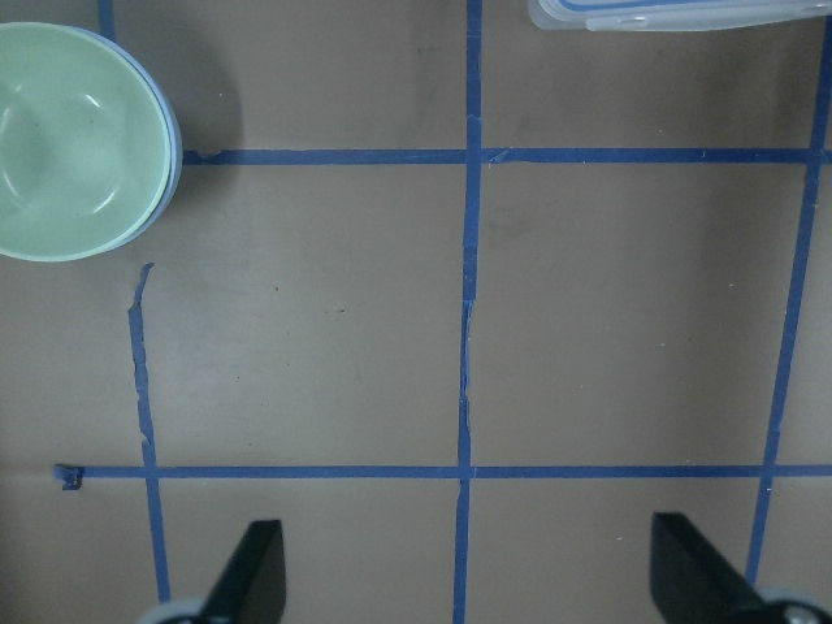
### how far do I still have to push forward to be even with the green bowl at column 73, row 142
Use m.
0.263

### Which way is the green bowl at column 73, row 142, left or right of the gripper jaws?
left

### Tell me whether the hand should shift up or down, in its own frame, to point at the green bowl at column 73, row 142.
up

